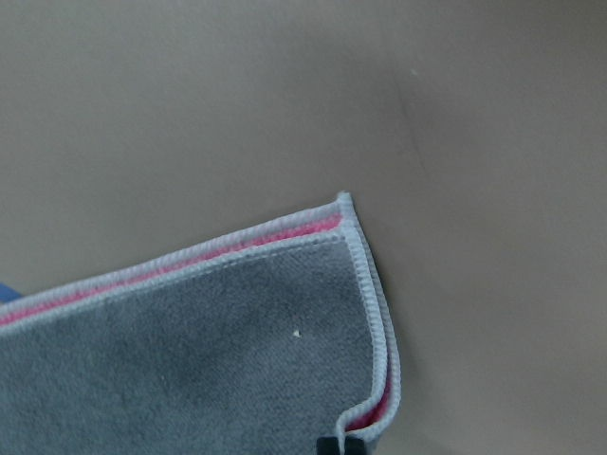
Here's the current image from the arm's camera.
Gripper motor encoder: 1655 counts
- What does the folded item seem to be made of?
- It seems to be made of soft, fuzzy fabric.
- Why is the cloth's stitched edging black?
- The cloth's stitched edging is not black; it is a pale, whitish colour.
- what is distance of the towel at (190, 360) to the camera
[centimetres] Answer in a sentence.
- In this image, the depth of the towel at (190, 360) is roughly 20.5 centimetres.
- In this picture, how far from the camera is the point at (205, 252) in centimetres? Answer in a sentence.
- From where the picture was taken, the point at (205, 252) is about 20.0 centimetres away.
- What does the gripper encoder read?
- The gripper motor encoder reads 1655 counts.
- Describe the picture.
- A folded dark grey cloth with pale stitched edges and pink showing between its layers lies on a plain greyish surface, with a bit of blue at the left edge.
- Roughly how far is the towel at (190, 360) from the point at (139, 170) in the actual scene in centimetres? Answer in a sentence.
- A straight line from the towel at (190, 360) to the point at (139, 170) would be 9.2 centimetres long.
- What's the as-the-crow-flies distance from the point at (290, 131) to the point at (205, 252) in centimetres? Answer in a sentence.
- The Euclidean distance from the point at (290, 131) to the point at (205, 252) measures 6.7 centimetres.
